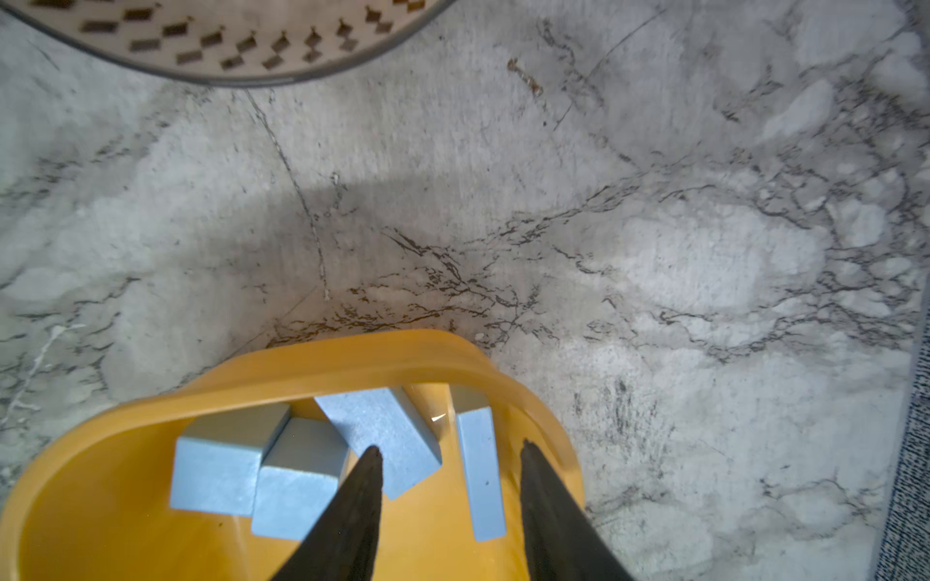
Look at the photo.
Since the blue block @ x=373, y=416 won't move, the yellow tray @ x=88, y=523 must go to the right in the image to meet it.
The vertical direction in the picture that takes the blue block @ x=373, y=416 to the yellow tray @ x=88, y=523 is down.
